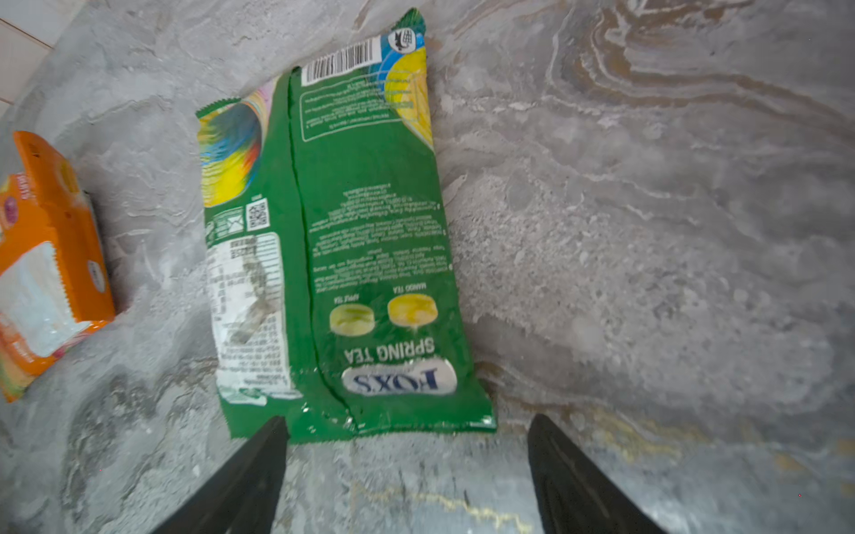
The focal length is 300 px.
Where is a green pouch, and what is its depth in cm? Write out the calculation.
Pixel: (343, 351)
Opposite edges: (296, 68), (362, 435)
Size in pixels = sqrt((362 - 296)^2 + (435 - 68)^2) = 373 px
True size: about 15.2 cm
Depth = focal length * true size / size in pixels = 300 * 15.2 / 373 = 12.2 cm
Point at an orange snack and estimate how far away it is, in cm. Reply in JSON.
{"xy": [54, 288], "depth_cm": 18.9}
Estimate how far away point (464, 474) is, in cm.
11.6
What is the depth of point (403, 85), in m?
0.123
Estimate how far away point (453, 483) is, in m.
0.117
